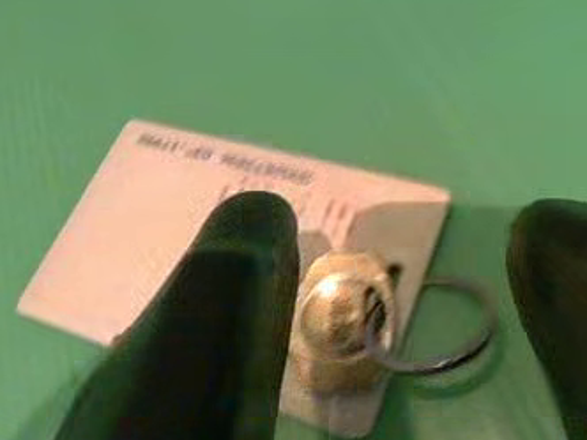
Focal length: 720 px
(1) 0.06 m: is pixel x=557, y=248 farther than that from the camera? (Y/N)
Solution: Y
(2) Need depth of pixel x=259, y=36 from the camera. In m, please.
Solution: The range from the camera to pixel x=259, y=36 is 0.184 m.
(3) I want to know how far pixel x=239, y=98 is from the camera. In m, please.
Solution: The range from the camera to pixel x=239, y=98 is 0.175 m.
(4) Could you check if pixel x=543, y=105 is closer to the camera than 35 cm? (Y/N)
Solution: Y
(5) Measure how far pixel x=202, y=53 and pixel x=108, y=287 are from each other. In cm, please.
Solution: Pixel x=202, y=53 and pixel x=108, y=287 sit about 6.5 cm from each other.
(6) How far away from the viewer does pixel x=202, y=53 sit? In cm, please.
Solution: The distance from the camera to pixel x=202, y=53 is 18.7 cm.
